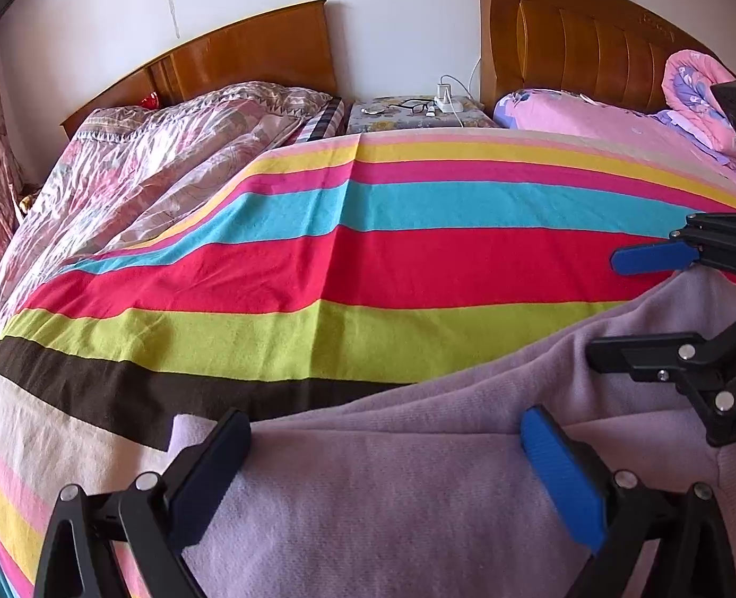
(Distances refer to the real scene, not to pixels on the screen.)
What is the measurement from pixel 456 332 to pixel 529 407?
0.054m

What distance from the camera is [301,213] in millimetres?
240

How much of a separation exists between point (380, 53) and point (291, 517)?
4.830 ft

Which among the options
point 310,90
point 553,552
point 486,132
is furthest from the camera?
point 310,90

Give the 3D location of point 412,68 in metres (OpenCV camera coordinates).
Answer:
(0.167, -0.973, 1.117)

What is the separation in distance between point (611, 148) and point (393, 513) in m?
0.444

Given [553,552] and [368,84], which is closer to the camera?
[553,552]

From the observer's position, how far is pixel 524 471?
0.088 m

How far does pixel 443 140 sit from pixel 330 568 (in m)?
0.348

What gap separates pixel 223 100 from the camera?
3.098ft

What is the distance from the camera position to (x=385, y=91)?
120.0 centimetres

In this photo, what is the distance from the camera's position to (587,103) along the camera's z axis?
2.762 feet

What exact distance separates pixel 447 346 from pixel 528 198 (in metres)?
0.153

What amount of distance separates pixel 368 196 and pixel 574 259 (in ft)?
0.505

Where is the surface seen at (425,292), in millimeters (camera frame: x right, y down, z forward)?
(30, -4, 172)

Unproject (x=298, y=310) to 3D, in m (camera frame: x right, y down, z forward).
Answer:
(-0.037, 0.006, 0.170)

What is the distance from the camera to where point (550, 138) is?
30.4 cm

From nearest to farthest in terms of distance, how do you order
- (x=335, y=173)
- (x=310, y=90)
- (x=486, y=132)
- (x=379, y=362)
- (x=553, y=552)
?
(x=553, y=552) < (x=379, y=362) < (x=335, y=173) < (x=486, y=132) < (x=310, y=90)

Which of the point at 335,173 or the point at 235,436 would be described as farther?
the point at 335,173

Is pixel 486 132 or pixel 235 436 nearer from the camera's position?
pixel 235 436

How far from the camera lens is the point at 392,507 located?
0.085 metres

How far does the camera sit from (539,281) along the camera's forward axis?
0.550 ft

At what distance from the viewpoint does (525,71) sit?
93.9cm
